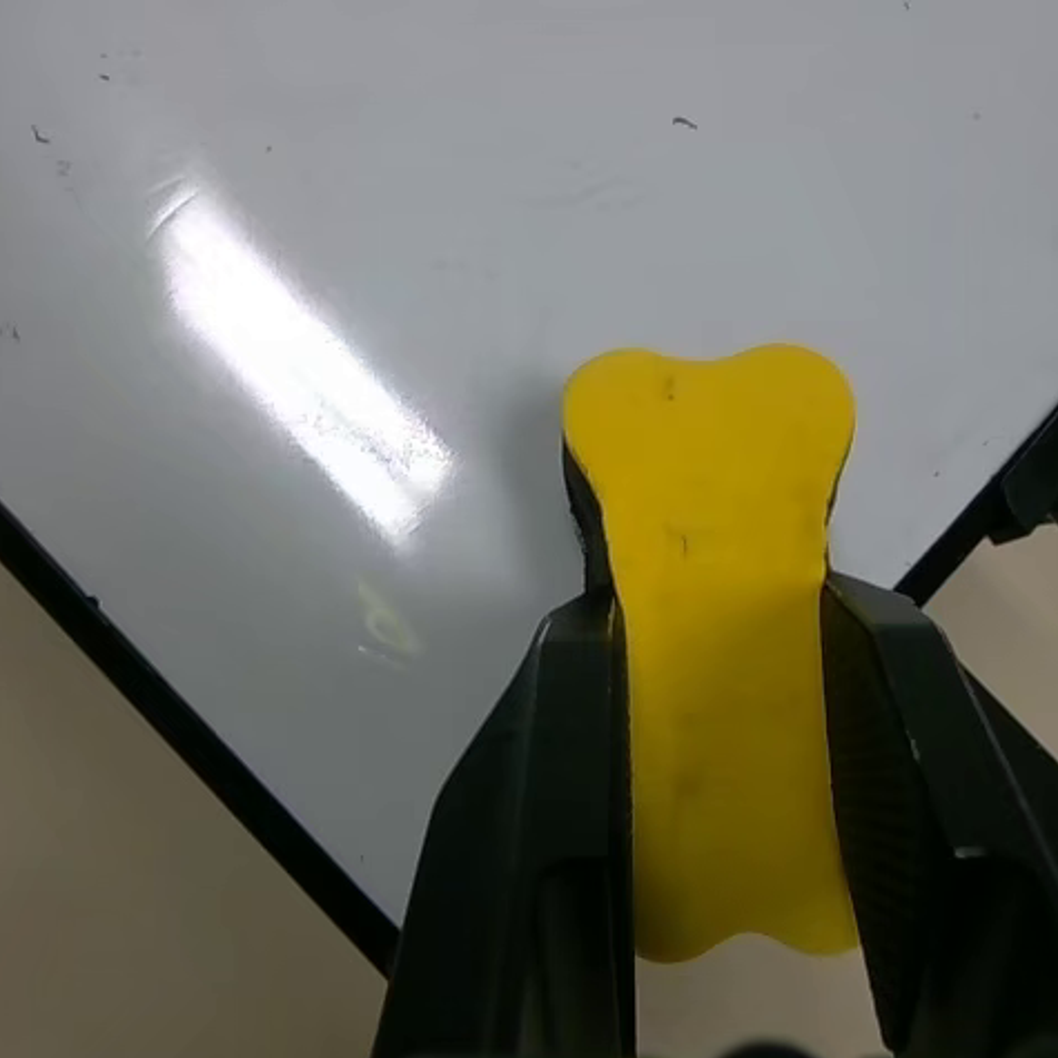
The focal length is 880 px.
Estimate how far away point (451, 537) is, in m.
0.109
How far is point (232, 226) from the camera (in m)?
0.113
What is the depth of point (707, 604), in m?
0.095
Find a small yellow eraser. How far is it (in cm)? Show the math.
Location: (711, 462)
Edges: (706, 361), (724, 938)
Apparent span = sqrt((724 - 706)^2 + (938 - 361)^2) = 577 px
Real span: about 6.3 cm
Depth = focal length * real span / apparent span = 880 * 6.3 / 577 = 9.6 cm
